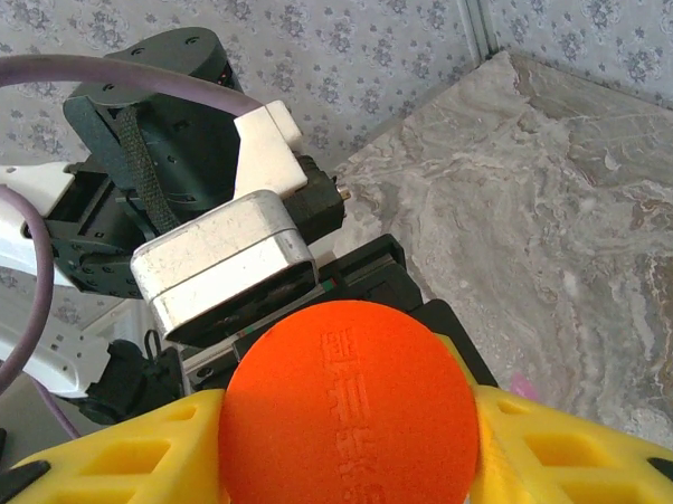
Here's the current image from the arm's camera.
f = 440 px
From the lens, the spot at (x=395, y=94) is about 819 mm away.
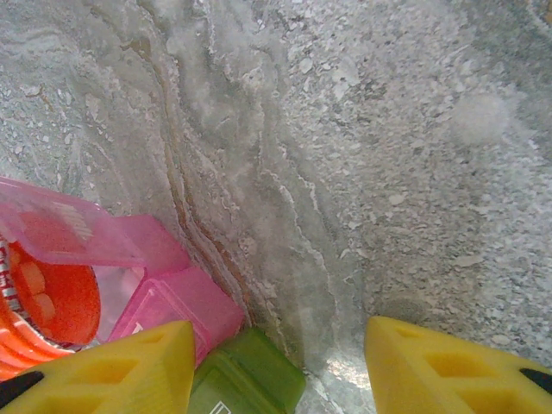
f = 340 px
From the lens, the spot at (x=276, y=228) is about 106 mm away.
